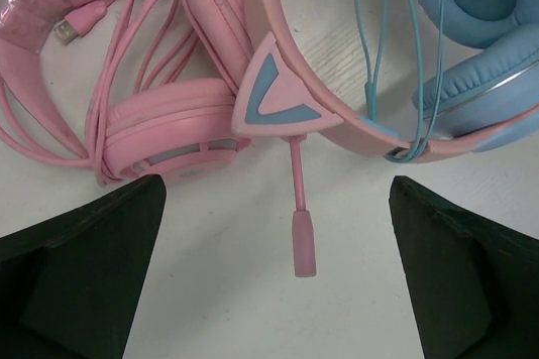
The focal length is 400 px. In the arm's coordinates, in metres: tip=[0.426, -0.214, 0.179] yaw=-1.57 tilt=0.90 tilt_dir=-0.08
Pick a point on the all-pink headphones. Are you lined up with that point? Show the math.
All-pink headphones: pixel (170, 130)
Spot straight below the gripper: (263, 164)
Gap right in the picture: about -0.054 m
Gap up in the picture: about 0.023 m
Picture right, in the arm's axes = (cos(yaw), sin(yaw)) = (cos(-1.57), sin(-1.57)) = (0.001, -1.000)
Picture up, in the arm's axes = (-sin(yaw), cos(yaw)) = (1.000, 0.001)
Move = gap right * picture right + gap up * picture up = -0.054 * (0.001, -1.000) + 0.023 * (1.000, 0.001) = (0.023, 0.054) m
Goal = tip + move = (0.426, -0.214) + (0.023, 0.054) = (0.449, -0.160) m
Distance to move = sqrt(0.023^2 + 0.054^2) = 0.059 m
Lined up (within 0.02 m)? 0.059 >= 0.02, so no
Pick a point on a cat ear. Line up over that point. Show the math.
Cat ear: pixel (275, 105)
Spot straight below the gripper: (263, 164)
Gap right in the picture: about 0.002 m
Gap up in the picture: about 0.032 m
Picture right, in the arm's axes = (cos(yaw), sin(yaw)) = (cos(-1.57), sin(-1.57)) = (0.001, -1.000)
Picture up, in the arm's axes = (-sin(yaw), cos(yaw)) = (1.000, 0.001)
Move = gap right * picture right + gap up * picture up = 0.002 * (0.001, -1.000) + 0.032 * (1.000, 0.001) = (0.032, -0.002) m
Goal = tip + move = (0.426, -0.214) + (0.032, -0.002) = (0.458, -0.216) m
Distance to move = sqrt(0.032^2 + (-0.002)^2) = 0.032 m
Lined up before moving (within 0.02 m)? 0.032 >= 0.02, so no
